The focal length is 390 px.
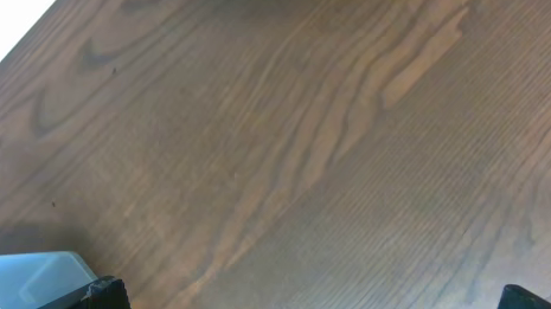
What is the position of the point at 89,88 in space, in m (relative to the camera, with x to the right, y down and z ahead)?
(-0.198, -0.071, 0.432)

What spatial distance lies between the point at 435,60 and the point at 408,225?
0.516 ft

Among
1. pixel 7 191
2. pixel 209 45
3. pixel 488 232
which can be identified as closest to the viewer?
pixel 488 232

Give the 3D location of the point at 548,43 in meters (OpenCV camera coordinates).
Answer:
(0.249, -0.102, 0.334)

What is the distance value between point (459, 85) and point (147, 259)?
0.351 metres

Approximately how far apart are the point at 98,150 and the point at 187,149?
0.100 m

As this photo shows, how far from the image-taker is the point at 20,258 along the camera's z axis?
363 mm

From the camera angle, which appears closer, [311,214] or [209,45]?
[311,214]

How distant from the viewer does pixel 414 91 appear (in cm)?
35.7

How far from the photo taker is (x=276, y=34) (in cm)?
39.2

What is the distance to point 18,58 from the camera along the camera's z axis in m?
0.455

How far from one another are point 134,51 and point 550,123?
416 mm

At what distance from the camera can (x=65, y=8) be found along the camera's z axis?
0.448 m

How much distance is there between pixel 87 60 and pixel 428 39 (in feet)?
1.168

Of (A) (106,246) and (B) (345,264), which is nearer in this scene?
(B) (345,264)

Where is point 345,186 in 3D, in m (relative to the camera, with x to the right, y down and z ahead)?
(0.067, 0.031, 0.363)

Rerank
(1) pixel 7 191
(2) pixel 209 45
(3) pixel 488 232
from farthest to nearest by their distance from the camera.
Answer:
(1) pixel 7 191 > (2) pixel 209 45 > (3) pixel 488 232

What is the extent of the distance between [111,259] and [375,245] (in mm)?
270

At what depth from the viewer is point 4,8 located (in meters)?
0.425

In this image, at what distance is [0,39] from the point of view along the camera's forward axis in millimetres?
445

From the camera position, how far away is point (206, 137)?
398mm

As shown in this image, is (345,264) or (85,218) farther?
(85,218)

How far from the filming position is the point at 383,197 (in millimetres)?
354
